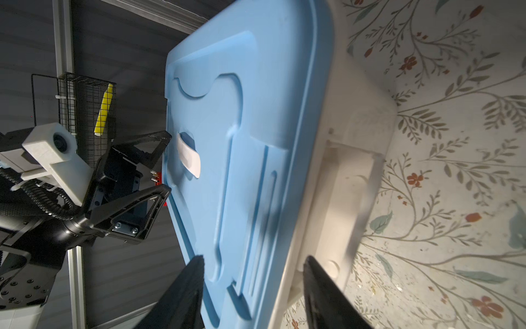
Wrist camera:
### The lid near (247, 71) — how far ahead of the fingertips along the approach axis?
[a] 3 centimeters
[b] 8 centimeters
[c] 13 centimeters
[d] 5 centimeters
d

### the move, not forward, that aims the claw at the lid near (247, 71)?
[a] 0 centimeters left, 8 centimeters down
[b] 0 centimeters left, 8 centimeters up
b

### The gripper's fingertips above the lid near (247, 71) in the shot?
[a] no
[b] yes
a

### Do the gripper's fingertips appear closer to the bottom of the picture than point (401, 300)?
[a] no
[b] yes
a

